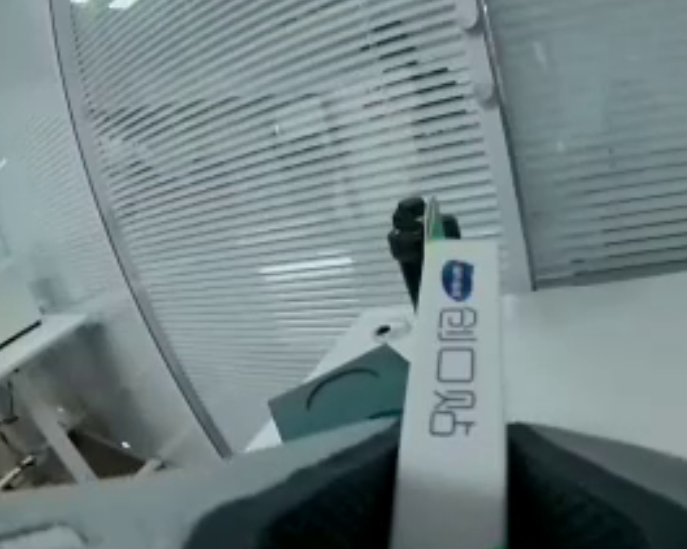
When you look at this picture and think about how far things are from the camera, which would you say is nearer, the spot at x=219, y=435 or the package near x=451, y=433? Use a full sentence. In the comparison between the spot at x=219, y=435 and the package near x=451, y=433, the closer to the camera is the package near x=451, y=433.
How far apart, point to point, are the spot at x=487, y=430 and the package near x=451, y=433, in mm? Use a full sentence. distance from the spot at x=487, y=430 to the package near x=451, y=433 is roughly 9 mm
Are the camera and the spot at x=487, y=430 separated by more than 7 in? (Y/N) N
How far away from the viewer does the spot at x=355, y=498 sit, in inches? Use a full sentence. Measured from the camera, the spot at x=355, y=498 is 3.1 in away.
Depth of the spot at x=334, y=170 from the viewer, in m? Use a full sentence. The spot at x=334, y=170 lies at roughly 0.708 m from the camera.
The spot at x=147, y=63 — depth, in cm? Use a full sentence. The spot at x=147, y=63 has a depth from the camera of 83.4 cm.
